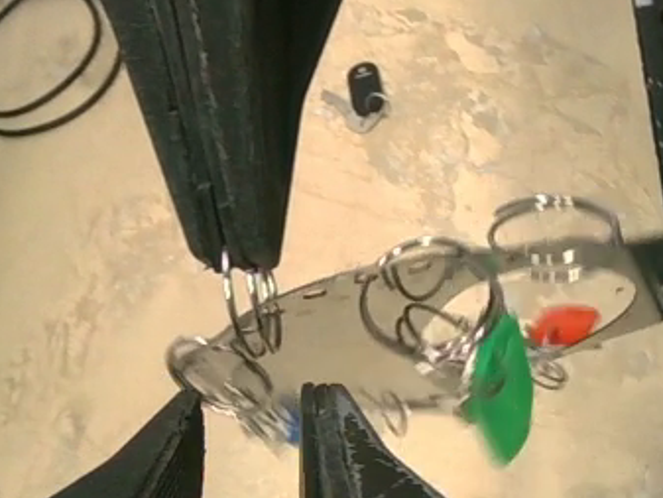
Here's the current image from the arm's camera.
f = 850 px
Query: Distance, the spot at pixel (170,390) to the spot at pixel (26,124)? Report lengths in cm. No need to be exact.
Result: 29 cm.
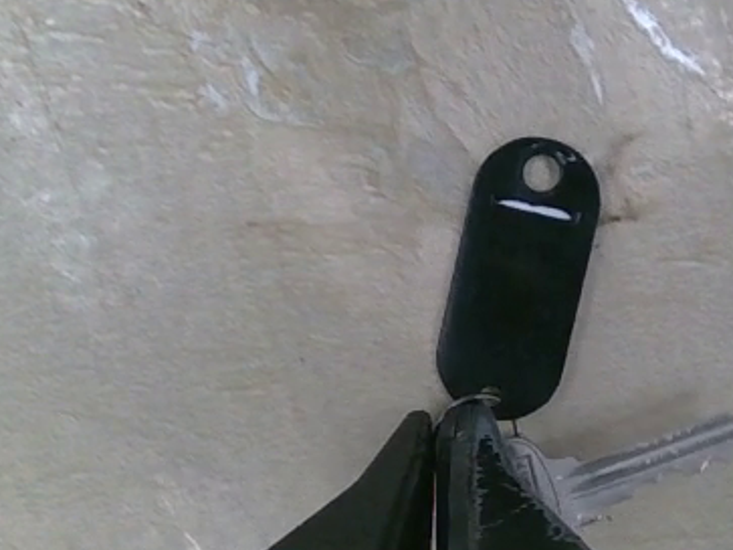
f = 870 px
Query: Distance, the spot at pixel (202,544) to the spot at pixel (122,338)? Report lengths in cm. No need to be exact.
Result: 4 cm.
